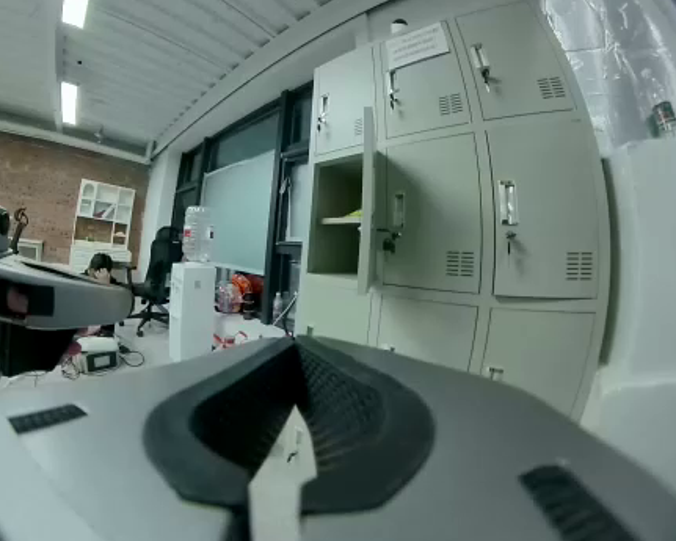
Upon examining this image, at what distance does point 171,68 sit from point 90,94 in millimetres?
1493

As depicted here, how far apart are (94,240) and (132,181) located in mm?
1303

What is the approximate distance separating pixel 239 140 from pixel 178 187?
5.450 ft

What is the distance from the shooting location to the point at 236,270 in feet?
7.86

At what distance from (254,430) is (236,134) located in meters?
3.24

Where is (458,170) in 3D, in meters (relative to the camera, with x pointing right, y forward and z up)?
(0.331, 0.576, 0.252)

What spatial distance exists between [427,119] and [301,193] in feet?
4.62

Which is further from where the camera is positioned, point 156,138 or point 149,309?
point 156,138

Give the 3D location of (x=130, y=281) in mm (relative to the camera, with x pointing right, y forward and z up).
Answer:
(-2078, 1896, -210)

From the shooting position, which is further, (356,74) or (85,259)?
(85,259)

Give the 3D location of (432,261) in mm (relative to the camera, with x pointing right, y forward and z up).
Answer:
(251, 633, 20)

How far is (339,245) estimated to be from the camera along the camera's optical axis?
105.2 centimetres

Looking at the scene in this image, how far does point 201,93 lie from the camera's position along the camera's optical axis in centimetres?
206.8

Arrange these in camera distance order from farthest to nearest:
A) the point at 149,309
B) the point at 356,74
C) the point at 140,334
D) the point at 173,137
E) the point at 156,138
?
1. the point at 156,138
2. the point at 173,137
3. the point at 149,309
4. the point at 140,334
5. the point at 356,74

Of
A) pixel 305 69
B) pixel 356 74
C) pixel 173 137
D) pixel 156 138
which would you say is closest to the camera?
pixel 356 74

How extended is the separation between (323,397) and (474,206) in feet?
2.05

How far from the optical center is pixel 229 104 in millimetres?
2018

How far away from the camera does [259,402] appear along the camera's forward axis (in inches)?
3.28

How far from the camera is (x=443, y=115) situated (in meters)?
0.58

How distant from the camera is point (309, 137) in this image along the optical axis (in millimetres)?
1871

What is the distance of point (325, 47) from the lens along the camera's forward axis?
134.6cm

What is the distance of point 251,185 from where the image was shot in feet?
7.30

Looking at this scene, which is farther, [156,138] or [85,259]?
[156,138]
